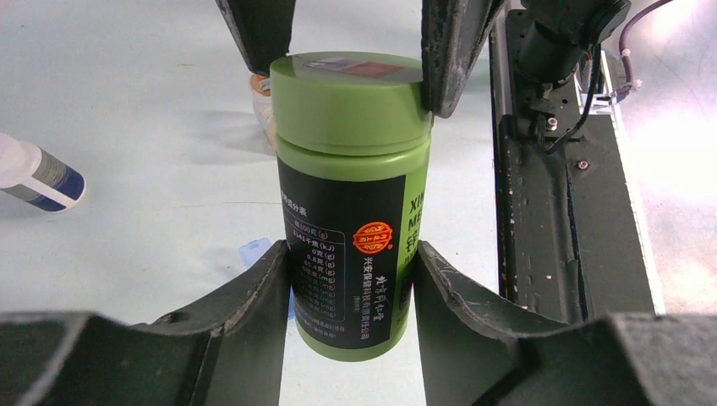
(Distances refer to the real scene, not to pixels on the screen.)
**How much distance lies between the spot at (484, 293) and the spot at (507, 79), point to point? Roughly is fine. Spell it out.**
Forty-one centimetres

**What's the z-distance of the spot at (125, 75) from the camera? Roughly is fine. Spell it out.**
Forty-seven centimetres

**At what distance from the camera does the spot at (507, 79) appear? Roughly is fine. Spell it out.**
Forty-three centimetres

**Tell me the distance between the camera and the spot at (208, 282). Roughly is fine. Spell it out.**
Thirty-five centimetres

**So how much further back is the spot at (34, 189) than the spot at (667, 353), then? Roughly is fine. Spell it out.**
Thirty-one centimetres

**What's the straight distance from the spot at (125, 75) over to the spot at (128, 189)? Roughly is fine. Spell it out.**
Eighteen centimetres

**Estimate depth: the spot at (484, 293). Roughly is fine. Spell it out.**
Nine centimetres

**How far does the spot at (128, 189) lie from the point of view of this shot? Roughly is fine. Spell it out.**
Forty centimetres

